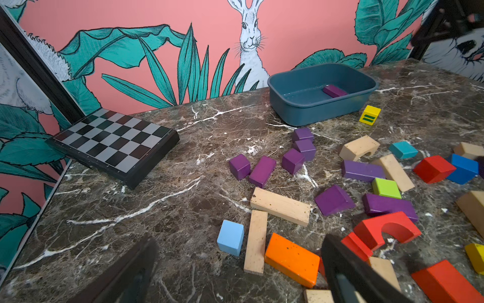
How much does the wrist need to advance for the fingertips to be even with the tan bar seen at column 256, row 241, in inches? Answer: 3.5 in
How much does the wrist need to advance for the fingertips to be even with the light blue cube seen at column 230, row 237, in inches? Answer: 3.3 in
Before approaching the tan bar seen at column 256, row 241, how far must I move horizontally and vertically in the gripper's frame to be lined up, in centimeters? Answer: right 2.6 cm / down 12.4 cm
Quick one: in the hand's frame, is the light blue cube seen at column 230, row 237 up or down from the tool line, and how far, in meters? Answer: down 0.110 m
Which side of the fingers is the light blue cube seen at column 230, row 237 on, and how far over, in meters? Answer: left 0.010 m
